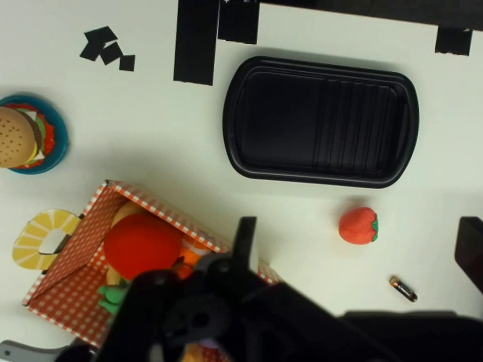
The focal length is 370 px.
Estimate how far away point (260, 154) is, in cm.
49.8
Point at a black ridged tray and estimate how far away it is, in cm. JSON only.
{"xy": [282, 123], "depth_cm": 49.0}
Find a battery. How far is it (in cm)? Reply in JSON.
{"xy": [403, 288], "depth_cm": 56.8}
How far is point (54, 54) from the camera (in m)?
0.461
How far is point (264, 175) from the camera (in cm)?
48.3
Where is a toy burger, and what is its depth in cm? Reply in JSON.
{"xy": [8, 136], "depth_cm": 42.2}
